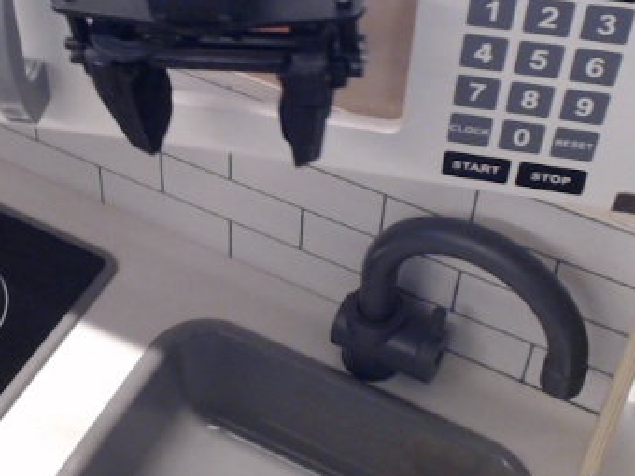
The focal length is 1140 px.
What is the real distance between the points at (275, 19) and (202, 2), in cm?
2.3
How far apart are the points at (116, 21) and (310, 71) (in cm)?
6.9
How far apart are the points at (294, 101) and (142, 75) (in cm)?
5.7
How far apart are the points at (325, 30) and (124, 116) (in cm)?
8.0
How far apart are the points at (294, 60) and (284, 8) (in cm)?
1.7
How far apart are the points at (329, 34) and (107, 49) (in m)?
0.073
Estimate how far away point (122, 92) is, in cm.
38.5
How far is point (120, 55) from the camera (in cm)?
37.7
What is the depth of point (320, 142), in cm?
38.4
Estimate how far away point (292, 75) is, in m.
0.357
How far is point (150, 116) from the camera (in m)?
0.403
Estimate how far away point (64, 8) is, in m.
0.371
